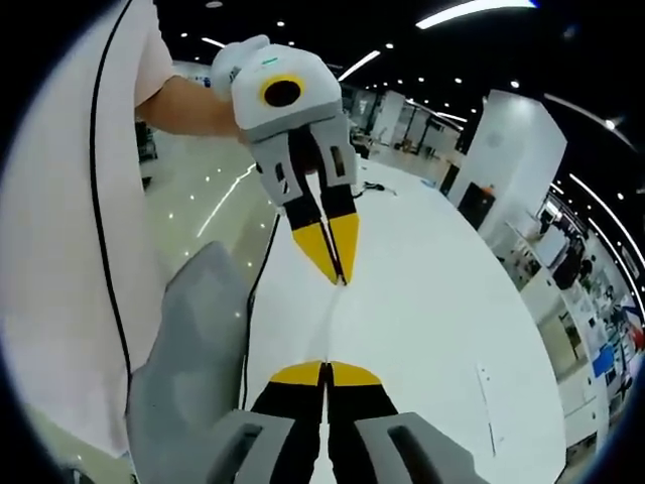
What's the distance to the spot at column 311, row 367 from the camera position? 92 millimetres
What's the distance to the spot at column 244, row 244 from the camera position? 1939 millimetres
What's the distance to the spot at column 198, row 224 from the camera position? 1970 millimetres
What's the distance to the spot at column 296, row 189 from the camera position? 151 millimetres
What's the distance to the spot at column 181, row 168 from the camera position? 2772 millimetres
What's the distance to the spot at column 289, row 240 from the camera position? 618 millimetres
